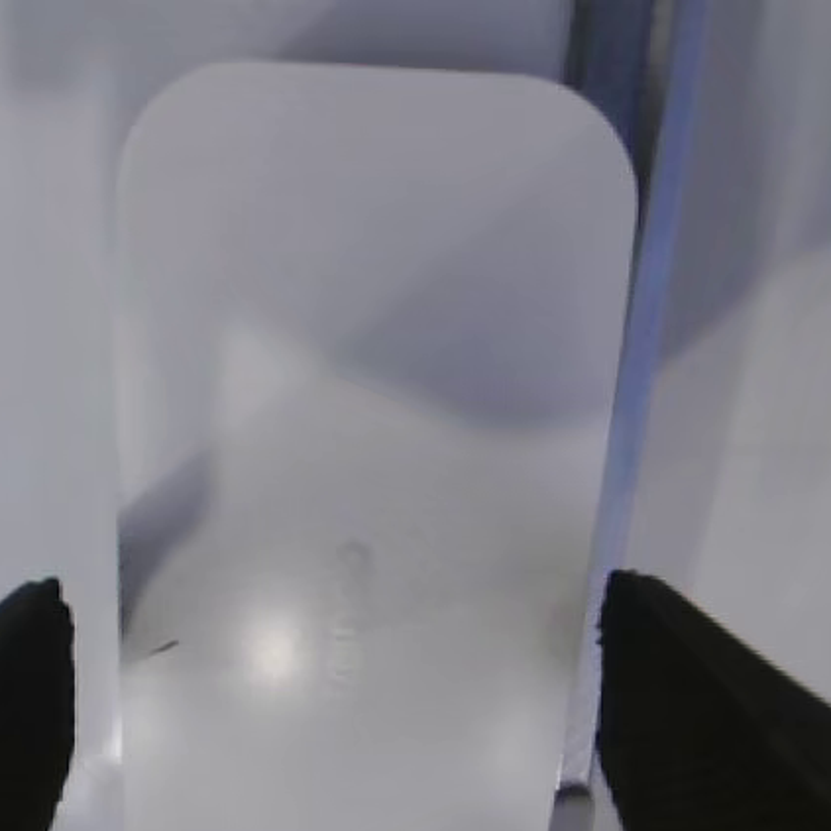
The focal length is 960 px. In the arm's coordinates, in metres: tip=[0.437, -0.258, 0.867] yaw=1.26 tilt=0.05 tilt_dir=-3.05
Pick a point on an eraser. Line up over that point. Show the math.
Eraser: pixel (366, 492)
Where the gripper would land: (331, 604)
Offset right in the picture ≈ 0.005 m
Offset up in the picture ≈ 0.015 m
Picture right, in the arm's axes = (cos(yaw), sin(yaw)) = (cos(1.26), sin(1.26)) = (0.306, 0.952)
Picture up, in the arm's axes = (-sin(yaw), cos(yaw)) = (-0.952, 0.306)
Move = offset right * picture right + offset up * picture up = 0.005 * (0.306, 0.952) + 0.015 * (-0.952, 0.306) = (-0.013, 0.009) m
Goal = tip + move = (0.437, -0.258) + (-0.013, 0.009) = (0.424, -0.249) m
Length of the move = sqrt((-0.013)^2 + 0.009^2) = 0.016 m
Lined up before moving (within 0.02 m)? 0.016 < 0.02, so yes
